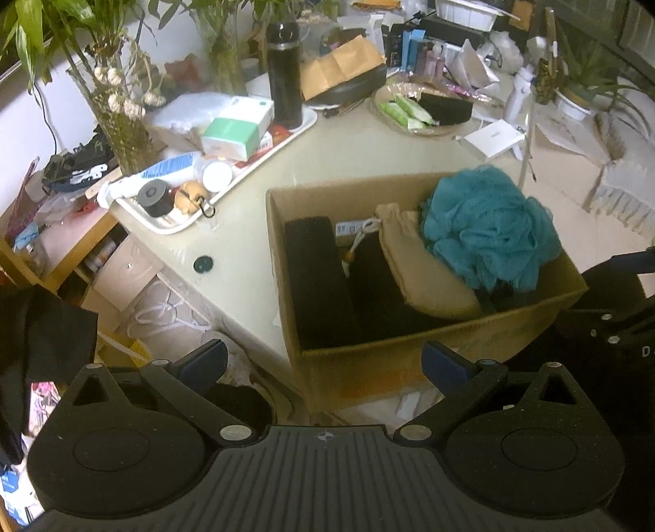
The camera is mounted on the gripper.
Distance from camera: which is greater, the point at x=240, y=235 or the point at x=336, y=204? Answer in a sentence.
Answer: That would be the point at x=240, y=235.
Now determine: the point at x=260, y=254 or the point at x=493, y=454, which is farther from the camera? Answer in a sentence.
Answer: The point at x=260, y=254 is more distant.
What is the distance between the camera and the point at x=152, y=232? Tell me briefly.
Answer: Around 0.460 metres.
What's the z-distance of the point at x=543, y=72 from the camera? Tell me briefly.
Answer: 0.970 metres, roughly.
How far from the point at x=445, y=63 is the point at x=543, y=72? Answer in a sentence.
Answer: It comes to 0.813 metres.
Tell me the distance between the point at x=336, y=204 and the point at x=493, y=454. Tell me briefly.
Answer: 0.263 metres
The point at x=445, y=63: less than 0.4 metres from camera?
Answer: no
